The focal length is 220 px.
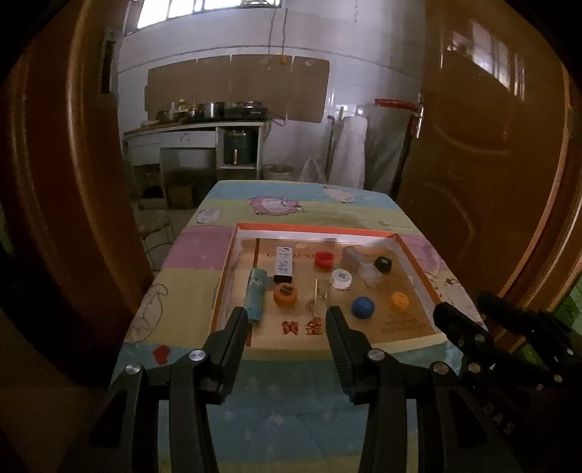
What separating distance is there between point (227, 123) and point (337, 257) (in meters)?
1.45

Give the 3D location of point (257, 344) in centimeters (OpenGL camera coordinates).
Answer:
(-3.4, -9.9, -23.2)

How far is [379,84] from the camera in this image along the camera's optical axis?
1557mm

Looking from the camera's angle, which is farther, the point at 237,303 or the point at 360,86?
the point at 360,86

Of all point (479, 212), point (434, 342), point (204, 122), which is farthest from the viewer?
point (204, 122)

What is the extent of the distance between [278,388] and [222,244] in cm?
25.2

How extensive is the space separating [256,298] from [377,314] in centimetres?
16.1

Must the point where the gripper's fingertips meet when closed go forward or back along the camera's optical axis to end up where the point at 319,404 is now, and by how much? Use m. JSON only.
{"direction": "forward", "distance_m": 0.052}

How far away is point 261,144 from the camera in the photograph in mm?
1577

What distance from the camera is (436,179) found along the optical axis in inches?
29.79

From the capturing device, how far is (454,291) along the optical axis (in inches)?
12.73

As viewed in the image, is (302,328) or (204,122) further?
(204,122)

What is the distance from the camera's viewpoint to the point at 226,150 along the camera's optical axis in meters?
1.58

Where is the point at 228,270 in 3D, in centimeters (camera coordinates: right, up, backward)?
(-8.3, -2.3, -30.0)

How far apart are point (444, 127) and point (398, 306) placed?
85.4 cm

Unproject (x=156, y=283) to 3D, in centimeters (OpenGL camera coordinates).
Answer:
(-19.1, -4.2, -28.1)

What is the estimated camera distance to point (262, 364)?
8.39 inches

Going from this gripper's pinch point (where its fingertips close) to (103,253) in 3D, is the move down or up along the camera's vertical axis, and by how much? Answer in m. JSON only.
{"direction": "up", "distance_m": 0.035}

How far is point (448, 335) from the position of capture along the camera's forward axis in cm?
10.5

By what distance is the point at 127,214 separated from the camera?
0.730ft

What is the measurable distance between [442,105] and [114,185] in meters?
1.10

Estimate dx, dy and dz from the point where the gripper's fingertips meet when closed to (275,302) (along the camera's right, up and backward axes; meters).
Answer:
(-0.017, -0.026, -0.150)

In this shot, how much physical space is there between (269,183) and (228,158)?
1.22m

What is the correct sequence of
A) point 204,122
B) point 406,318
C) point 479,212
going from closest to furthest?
point 406,318
point 479,212
point 204,122

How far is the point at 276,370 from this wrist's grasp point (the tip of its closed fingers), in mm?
117

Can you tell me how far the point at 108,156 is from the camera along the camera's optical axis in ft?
0.54

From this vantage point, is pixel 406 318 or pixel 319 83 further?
pixel 319 83
